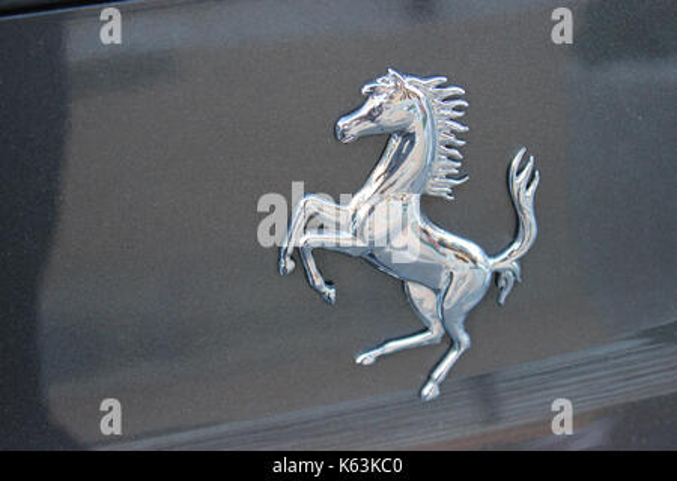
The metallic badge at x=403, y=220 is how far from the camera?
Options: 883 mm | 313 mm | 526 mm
313 mm
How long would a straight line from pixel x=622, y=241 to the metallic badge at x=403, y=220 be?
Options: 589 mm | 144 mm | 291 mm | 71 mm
71 mm
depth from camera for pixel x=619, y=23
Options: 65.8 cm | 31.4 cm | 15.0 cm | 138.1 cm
31.4 cm
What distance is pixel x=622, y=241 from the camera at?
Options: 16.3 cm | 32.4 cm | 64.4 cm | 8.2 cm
32.4 cm
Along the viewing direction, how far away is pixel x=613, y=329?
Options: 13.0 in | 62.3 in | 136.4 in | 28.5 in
13.0 in
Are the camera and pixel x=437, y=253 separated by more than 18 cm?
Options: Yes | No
Yes
